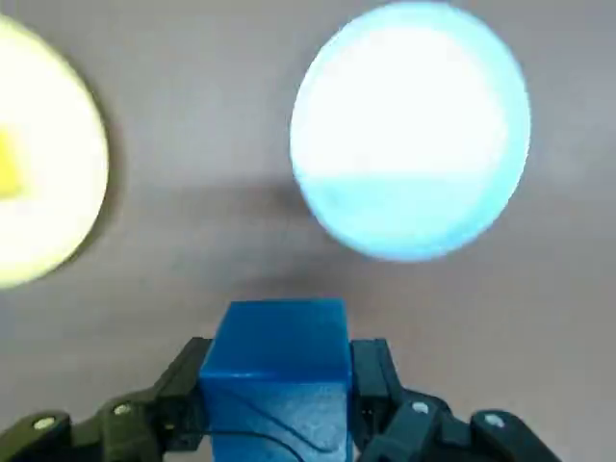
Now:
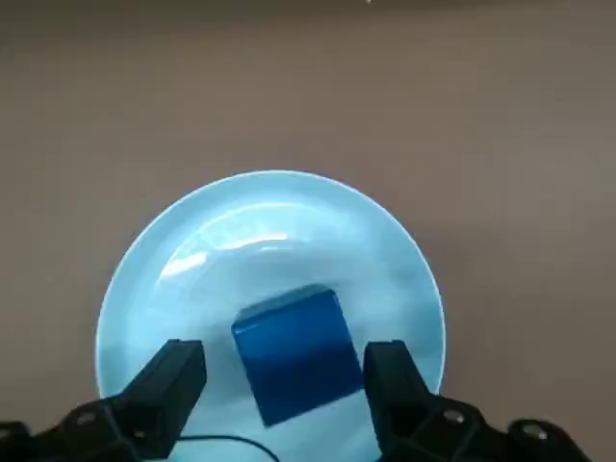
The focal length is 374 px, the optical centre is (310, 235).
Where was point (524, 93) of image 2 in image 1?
out of view
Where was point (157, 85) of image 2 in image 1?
out of view
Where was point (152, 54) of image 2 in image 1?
out of view
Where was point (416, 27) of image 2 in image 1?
out of view
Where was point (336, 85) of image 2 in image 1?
out of view
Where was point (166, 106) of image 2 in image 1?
out of view
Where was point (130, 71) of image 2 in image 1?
out of view
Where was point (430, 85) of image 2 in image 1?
out of view
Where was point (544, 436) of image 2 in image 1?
on the gripper
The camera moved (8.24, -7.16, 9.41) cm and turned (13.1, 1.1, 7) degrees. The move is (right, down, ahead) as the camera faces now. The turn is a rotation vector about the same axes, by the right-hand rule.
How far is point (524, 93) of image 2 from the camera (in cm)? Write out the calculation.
Match in image 1: out of view, so can't triangulate
Estimated depth ≈ 24.4 cm
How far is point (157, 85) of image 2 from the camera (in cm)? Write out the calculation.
Match in image 1: out of view, so can't triangulate
Estimated depth ≈ 21.3 cm
